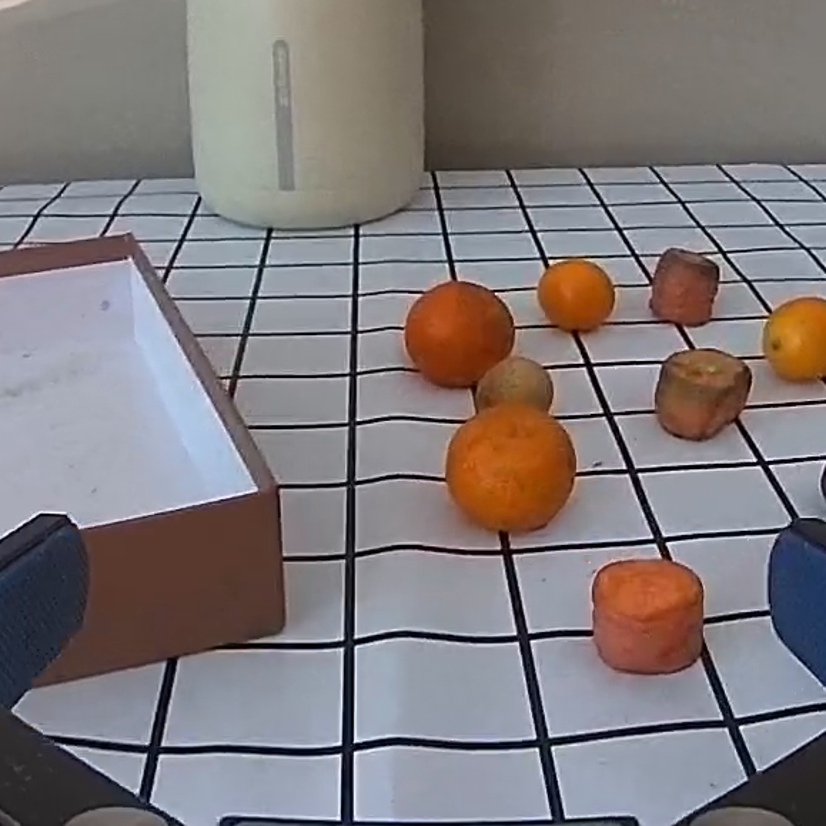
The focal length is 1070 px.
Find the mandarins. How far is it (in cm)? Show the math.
Location: (510, 465)
Edge pixels: (445, 469), (575, 469)
Apparent size = 575 − 445 = 130 px
Physical size ≈ 3.9 cm
Depth = focal length × physical size / apparent size = 1070 × 3.9 / 130 = 32.1 cm
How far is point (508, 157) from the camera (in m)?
0.710
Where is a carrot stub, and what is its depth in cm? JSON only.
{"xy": [646, 615], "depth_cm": 25.2}
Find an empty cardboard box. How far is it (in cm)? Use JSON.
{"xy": [201, 542], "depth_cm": 25.7}
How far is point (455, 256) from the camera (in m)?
0.546
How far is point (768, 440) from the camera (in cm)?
37.1
